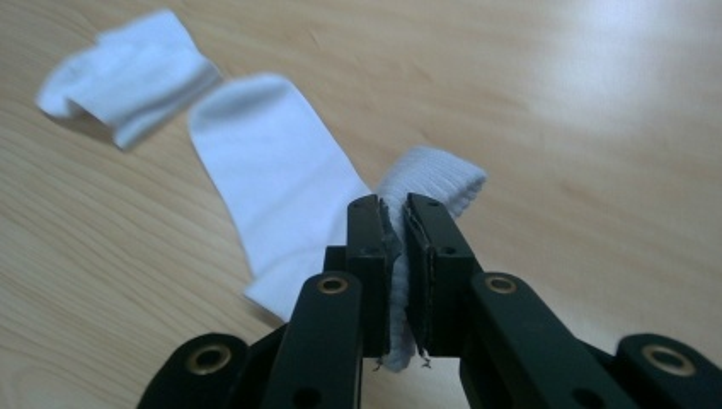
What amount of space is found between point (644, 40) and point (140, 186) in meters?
0.378

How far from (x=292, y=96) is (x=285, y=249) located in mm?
120

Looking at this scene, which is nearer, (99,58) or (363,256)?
(363,256)

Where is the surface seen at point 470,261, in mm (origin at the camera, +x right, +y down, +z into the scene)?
(22, 12, 75)

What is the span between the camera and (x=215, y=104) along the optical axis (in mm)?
261

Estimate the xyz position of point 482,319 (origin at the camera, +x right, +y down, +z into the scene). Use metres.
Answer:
(0.021, 0.020, 0.065)

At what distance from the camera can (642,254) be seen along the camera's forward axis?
197 mm

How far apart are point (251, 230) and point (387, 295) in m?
0.162

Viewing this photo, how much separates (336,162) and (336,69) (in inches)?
3.52

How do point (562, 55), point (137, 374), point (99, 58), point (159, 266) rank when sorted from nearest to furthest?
1. point (137, 374)
2. point (159, 266)
3. point (562, 55)
4. point (99, 58)

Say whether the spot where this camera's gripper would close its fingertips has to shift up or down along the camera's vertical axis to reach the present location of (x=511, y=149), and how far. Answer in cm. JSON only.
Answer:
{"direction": "up", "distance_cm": 4.2}

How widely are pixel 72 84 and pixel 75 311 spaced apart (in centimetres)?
19.0

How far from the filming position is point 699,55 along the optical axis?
0.264 m

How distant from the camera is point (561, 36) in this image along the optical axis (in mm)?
284

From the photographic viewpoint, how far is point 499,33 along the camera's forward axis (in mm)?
292

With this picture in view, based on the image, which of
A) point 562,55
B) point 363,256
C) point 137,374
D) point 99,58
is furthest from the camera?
point 99,58

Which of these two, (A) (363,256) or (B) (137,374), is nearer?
(A) (363,256)

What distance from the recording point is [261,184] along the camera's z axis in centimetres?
23.5

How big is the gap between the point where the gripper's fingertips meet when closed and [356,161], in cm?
13.5

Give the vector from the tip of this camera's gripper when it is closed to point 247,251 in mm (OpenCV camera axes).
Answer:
(-75, 21, 105)

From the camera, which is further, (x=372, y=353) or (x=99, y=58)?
(x=99, y=58)

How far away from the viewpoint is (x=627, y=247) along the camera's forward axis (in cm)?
20.0

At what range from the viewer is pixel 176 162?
254 mm

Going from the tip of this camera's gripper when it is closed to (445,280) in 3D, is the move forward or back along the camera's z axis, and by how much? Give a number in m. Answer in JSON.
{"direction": "back", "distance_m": 0.037}

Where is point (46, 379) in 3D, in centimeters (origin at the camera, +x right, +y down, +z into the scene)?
(-16.3, 9.1, 19.2)

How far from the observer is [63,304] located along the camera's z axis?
0.211 metres

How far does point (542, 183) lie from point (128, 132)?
0.280m
